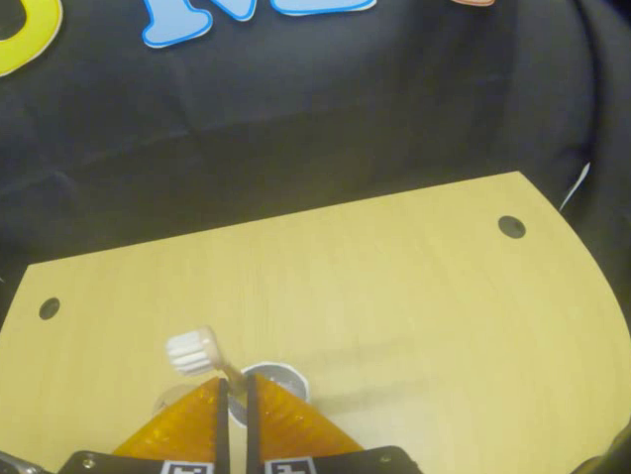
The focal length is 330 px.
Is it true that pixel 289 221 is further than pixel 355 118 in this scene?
Yes

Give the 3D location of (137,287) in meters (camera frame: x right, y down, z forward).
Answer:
(-0.281, 0.089, 0.458)

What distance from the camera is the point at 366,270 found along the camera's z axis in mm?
462

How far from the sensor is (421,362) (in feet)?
1.13

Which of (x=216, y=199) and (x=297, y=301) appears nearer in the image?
(x=297, y=301)

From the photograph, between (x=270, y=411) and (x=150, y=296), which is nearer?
(x=270, y=411)

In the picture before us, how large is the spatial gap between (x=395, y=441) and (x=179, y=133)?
0.56 metres

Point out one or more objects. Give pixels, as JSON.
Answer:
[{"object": "cup", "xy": [282, 377]}, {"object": "toothbrush", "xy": [198, 352]}]

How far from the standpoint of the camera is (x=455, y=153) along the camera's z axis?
59.0cm

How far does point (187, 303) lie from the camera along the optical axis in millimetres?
437

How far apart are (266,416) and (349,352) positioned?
0.924ft

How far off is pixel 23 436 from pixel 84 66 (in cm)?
65.7

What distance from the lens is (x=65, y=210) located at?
20.74 inches

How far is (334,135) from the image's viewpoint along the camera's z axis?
51.5 centimetres

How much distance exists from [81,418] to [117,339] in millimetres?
146

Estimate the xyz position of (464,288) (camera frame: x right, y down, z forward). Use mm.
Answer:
(210, 72, 416)

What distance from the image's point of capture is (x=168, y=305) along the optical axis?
43.0 centimetres

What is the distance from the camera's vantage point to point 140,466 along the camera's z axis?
56mm
